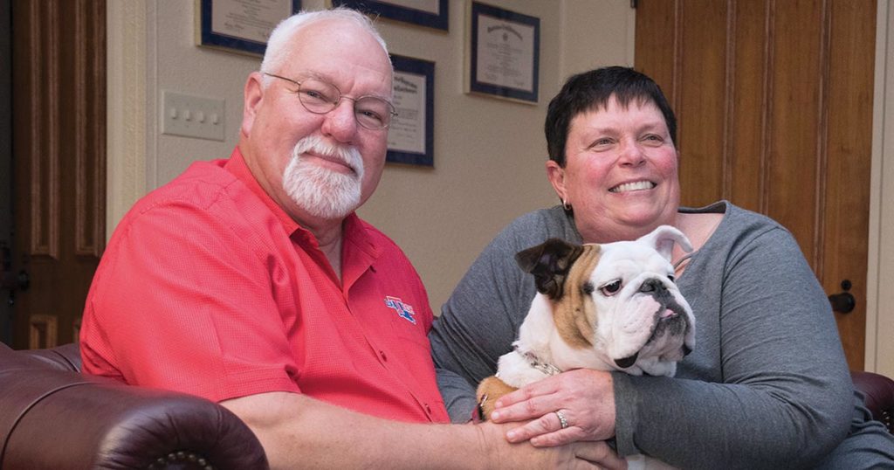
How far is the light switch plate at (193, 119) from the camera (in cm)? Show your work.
Opposite edges: (161, 112), (225, 120)
True size ~ 21.0 cm
Size in the image = sqrt((225 - 161)**2 + (120 - 112)**2) = 64 px
Focal length ~ 860 px
Depth = focal length * true size / size in the image = 860 * 21.0 / 64 = 282.2 cm
